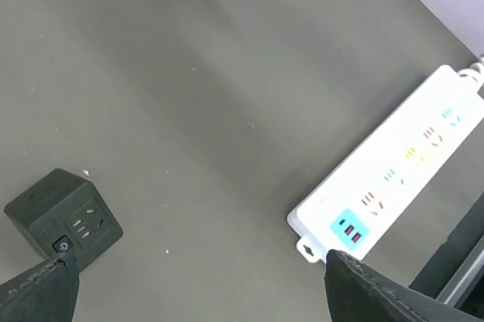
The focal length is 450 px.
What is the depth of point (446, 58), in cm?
58.7
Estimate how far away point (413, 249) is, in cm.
48.2
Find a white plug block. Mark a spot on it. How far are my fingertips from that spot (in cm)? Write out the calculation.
Where the fingertips would meet: at (199, 262), depth ≈ 14.9 cm
White plug block: at (357, 203), depth ≈ 44.9 cm
Ahead = object depth - fingertip depth = 44.9 - 14.9 = 30.0 cm
Right of the fingertips ≈ 16.1 cm
Down from the fingertips ≈ -2.0 cm
Distance = √(ahead² + right² + down²) = √(30.0² + 16.1² + (-2.0)²) = 34.1 cm
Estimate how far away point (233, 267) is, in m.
0.427
